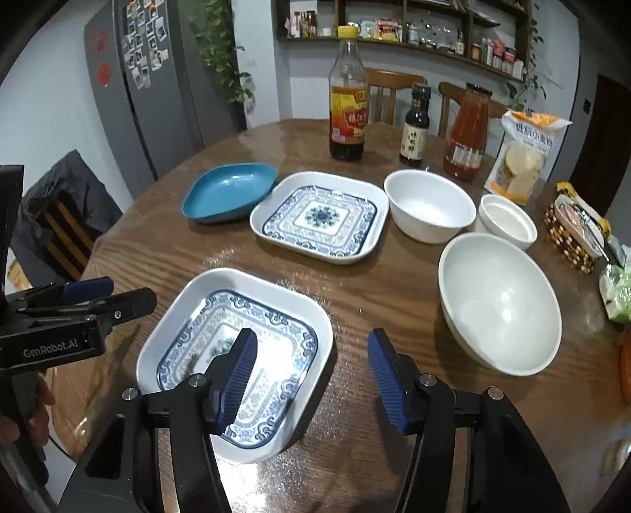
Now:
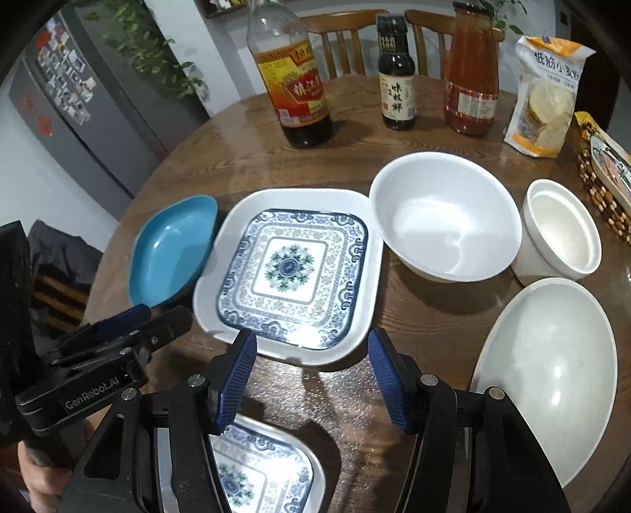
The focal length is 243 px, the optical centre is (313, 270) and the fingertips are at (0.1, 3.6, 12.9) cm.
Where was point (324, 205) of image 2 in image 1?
[351, 190]
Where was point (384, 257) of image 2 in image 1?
[385, 223]
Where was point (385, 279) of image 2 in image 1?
[385, 235]
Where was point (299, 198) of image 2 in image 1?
[335, 182]
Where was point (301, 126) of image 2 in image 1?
[344, 143]
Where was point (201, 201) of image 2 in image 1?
[263, 167]
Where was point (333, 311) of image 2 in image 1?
[349, 242]
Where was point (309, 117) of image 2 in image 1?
[352, 139]
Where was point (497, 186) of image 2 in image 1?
[465, 196]
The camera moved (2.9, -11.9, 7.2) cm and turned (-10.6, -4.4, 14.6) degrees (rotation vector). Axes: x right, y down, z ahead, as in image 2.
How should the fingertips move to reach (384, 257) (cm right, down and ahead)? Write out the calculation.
Same point in image 1: (385, 223)
Lens distortion: small
With the camera's turn undone = (385, 223) rotated by (10.6, 4.4, -14.6) degrees = (389, 151)
Parallax in y = 151 - 257 = -106 px
Pixels from centre = 151 - 270 = -119 px
Depth = (focal length × move down - pixels from centre × move ahead) / parallax = (243 × (-11.9) - (-119) × 7.2) / (-106) = (-2891.7 - (-856.8)) / (-106) = -2034.9 / (-106) = 19.2 cm
Right of the camera ≈ 5.8 cm
Down from the camera ≈ -1.0 cm
From the fingertips = (right, down, depth) - fingertips = (5.8, -1.0, 19.2) - (0.1, 3.6, 12.9) = (5.7, -4.6, 6.3) cm
If I closed now, would that point be between the fingertips? no
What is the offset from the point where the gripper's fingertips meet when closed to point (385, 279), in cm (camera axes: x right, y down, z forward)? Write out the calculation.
Same point in image 1: (385, 235)
Lens distortion: small
With the camera's turn undone = (385, 235) rotated by (10.6, 4.4, -14.6) degrees = (392, 165)
Parallax in y = 165 - 279 = -114 px
Pixels from centre = 165 - 270 = -105 px
Depth = (focal length × move down - pixels from centre × move ahead) / parallax = (243 × (-11.9) - (-105) × 7.2) / (-114) = (-2891.7 - (-756)) / (-114) = -2135.7 / (-114) = 18.7 cm
Right of the camera ≈ 5.8 cm
Down from the camera ≈ 0.7 cm
From the fingertips = (right, down, depth) - fingertips = (5.8, 0.7, 18.7) - (0.1, 3.6, 12.9) = (5.7, -2.9, 5.8) cm
If I closed now, would that point be between the fingertips? no
